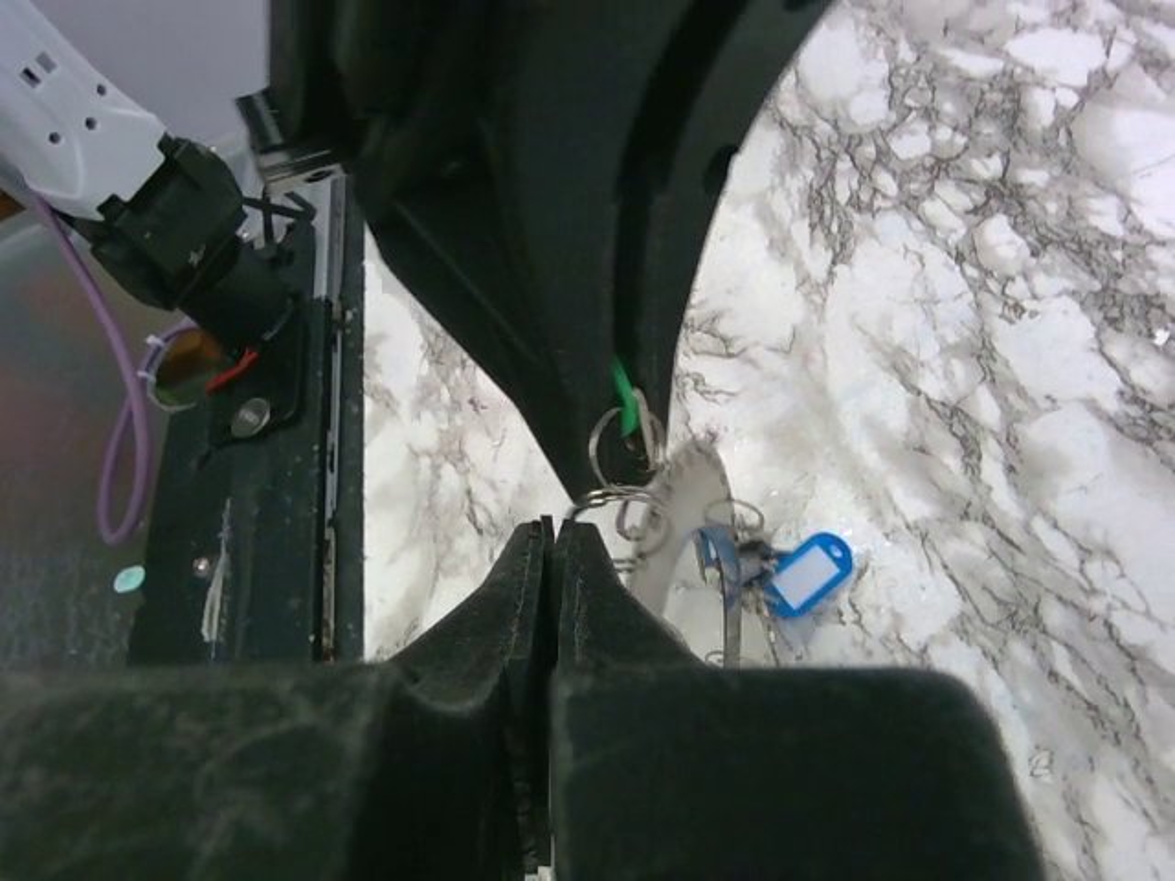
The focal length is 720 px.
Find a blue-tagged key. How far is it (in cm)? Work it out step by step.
Location: (810, 573)
Edge pixels: (767, 607), (845, 543)
Size in the image = sqrt((845 - 767)^2 + (607 - 543)^2) = 101 px
Real size ≈ 4.3 cm
Distance = focal length * real size / size in the image = 720 * 4.3 / 101 = 30.7 cm
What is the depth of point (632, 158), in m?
0.11
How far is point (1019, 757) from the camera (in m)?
0.26
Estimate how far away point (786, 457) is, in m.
0.34
